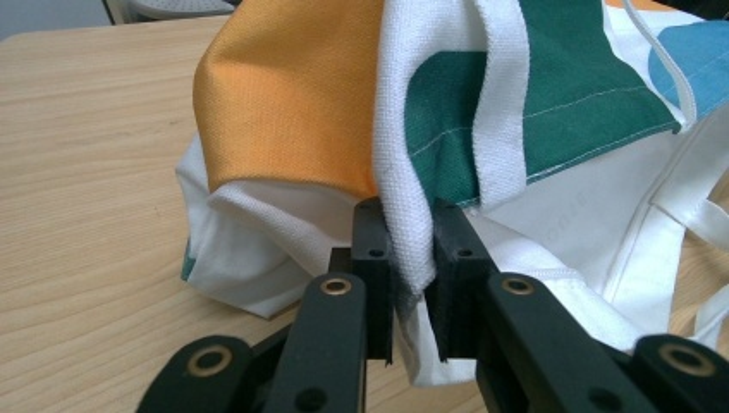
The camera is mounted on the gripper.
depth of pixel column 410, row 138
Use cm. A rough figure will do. About 11 cm.
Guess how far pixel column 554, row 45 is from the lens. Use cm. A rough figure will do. About 19 cm.
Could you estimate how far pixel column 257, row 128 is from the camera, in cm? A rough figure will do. About 12 cm.
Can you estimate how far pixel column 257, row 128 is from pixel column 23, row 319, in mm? About 171 mm.
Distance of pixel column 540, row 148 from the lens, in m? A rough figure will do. About 0.16 m.
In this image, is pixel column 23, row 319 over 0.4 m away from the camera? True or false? False.
